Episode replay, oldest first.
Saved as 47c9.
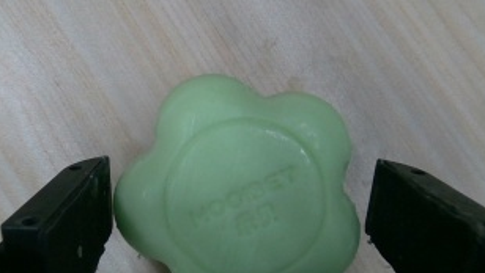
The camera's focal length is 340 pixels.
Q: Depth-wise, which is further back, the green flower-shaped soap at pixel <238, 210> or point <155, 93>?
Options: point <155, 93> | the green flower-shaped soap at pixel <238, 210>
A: point <155, 93>
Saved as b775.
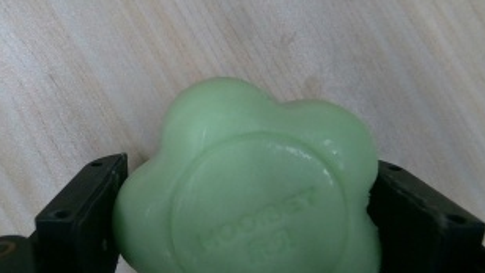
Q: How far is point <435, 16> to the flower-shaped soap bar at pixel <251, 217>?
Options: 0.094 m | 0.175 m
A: 0.094 m
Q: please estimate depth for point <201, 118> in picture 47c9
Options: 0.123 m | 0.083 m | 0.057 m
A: 0.083 m
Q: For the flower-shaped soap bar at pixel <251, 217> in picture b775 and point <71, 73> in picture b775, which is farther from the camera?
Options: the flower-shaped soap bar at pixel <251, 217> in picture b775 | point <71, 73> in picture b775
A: point <71, 73> in picture b775
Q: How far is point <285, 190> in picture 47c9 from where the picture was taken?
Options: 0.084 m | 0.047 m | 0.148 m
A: 0.084 m
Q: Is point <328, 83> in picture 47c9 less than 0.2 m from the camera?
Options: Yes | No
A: Yes
